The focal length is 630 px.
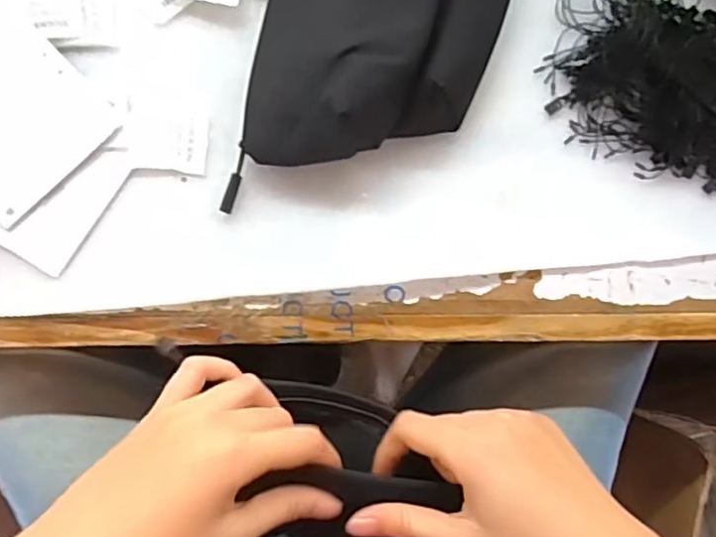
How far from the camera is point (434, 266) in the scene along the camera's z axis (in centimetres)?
38.4

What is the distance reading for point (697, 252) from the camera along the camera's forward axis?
1.285ft

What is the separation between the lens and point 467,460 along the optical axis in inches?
11.37

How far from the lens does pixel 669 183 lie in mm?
389

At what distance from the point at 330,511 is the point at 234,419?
73mm

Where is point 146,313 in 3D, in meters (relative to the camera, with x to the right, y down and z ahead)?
(-0.125, 0.028, 0.384)

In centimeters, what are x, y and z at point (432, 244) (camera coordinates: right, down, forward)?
(4.6, -1.4, 38.4)

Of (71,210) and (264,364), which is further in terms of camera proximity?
(264,364)

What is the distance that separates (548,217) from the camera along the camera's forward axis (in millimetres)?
391

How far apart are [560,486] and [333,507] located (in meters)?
0.115

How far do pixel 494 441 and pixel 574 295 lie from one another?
140 millimetres

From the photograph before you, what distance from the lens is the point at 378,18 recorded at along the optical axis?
1.115ft

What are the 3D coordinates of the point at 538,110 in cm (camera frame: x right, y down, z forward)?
(11.4, -9.8, 39.4)

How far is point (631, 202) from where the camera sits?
391 millimetres

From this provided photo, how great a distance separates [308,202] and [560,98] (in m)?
0.170

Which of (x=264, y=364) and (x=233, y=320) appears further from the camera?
(x=264, y=364)

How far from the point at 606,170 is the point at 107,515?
0.335 meters

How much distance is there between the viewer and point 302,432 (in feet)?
0.969

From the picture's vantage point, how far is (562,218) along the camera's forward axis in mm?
392

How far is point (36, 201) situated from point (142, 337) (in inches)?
3.80
